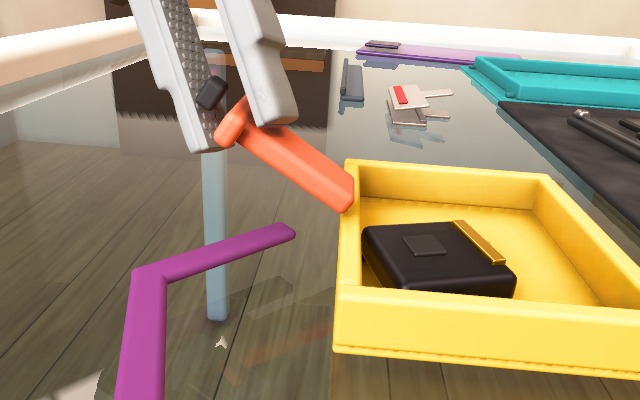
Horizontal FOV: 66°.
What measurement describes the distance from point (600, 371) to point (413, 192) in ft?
0.428

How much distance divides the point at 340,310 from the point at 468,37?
1.016 meters

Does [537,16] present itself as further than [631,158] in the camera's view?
Yes

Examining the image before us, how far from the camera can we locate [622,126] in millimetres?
406

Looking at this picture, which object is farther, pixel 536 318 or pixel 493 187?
pixel 493 187

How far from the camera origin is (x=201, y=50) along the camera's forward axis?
0.210 metres

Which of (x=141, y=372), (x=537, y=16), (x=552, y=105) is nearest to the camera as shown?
(x=141, y=372)

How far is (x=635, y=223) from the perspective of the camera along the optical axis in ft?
0.854

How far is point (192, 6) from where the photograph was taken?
1.928m

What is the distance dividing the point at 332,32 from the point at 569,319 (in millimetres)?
992

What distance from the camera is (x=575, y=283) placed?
20.4 centimetres

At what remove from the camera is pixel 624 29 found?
2138 mm

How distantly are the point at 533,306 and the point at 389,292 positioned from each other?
0.044 meters

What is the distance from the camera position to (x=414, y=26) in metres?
1.049

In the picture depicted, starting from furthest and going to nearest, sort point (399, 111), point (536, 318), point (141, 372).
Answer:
point (399, 111), point (536, 318), point (141, 372)

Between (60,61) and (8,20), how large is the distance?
217.3 cm

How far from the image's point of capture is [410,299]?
15.3 cm

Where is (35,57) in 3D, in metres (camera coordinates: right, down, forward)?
(-0.300, -0.150, 0.522)

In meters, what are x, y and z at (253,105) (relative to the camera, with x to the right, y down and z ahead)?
(-0.025, -0.035, 0.184)

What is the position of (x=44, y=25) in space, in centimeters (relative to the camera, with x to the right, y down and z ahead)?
(-127.3, -80.7, 228.8)

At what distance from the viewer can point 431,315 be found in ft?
0.501

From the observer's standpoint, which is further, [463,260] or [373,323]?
[463,260]

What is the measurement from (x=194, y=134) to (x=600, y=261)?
0.167 metres
